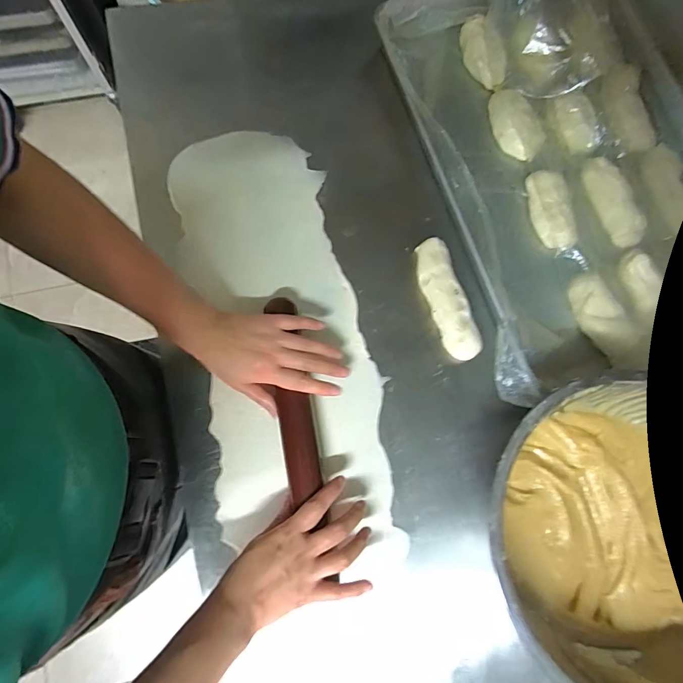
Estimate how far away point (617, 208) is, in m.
0.541
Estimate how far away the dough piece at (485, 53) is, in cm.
58.7
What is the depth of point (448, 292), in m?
0.493
